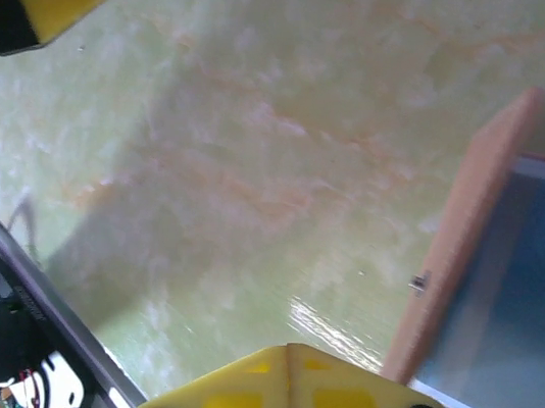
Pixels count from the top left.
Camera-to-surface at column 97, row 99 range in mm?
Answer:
298 millimetres or so.
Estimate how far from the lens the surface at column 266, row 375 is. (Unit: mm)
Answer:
It's about 75 millimetres away.
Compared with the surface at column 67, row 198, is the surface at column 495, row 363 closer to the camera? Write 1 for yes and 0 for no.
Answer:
1
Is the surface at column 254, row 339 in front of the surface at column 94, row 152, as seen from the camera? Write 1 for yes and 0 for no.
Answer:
1
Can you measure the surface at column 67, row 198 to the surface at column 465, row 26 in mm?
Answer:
Around 292 millimetres, point to point.
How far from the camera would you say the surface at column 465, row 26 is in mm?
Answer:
That's 160 millimetres.
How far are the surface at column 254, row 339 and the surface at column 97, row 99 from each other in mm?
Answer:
About 212 millimetres.
